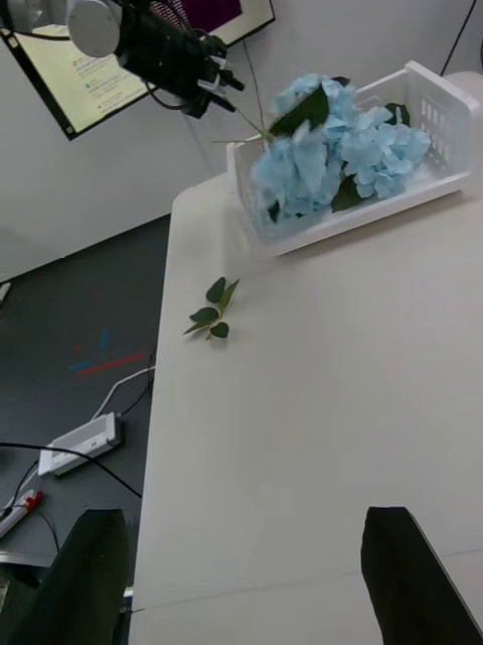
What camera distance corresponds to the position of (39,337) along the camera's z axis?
2336 millimetres

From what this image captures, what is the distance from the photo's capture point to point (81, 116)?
1.649m

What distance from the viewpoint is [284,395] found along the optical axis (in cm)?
49.2

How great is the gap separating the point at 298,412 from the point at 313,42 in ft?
7.000

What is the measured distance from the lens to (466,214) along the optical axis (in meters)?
0.569

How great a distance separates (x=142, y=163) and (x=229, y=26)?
0.894m

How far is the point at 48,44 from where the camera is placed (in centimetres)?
150.1

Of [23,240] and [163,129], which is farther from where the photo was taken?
[23,240]

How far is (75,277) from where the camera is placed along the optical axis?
8.673 feet

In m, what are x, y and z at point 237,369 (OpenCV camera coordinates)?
(0.002, 0.063, 0.550)

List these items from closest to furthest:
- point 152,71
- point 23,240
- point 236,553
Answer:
point 236,553 → point 152,71 → point 23,240

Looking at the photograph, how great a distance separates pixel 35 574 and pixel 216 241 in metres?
0.650

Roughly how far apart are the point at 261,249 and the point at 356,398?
0.961 ft

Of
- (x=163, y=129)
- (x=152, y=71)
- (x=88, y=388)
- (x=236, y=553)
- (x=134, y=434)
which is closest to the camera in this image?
(x=236, y=553)

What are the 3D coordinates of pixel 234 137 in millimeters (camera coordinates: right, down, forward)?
(-10, -1079, 2283)

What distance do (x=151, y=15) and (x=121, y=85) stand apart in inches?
51.58

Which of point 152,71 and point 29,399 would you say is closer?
point 152,71

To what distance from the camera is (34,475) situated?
1.614m

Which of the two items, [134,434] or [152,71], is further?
[134,434]

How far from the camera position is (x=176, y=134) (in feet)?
7.433

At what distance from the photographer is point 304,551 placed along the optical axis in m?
0.369

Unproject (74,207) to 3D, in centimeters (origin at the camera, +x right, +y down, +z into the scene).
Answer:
(-106.8, -77.2, 260.1)

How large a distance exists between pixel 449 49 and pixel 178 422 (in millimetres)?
2404
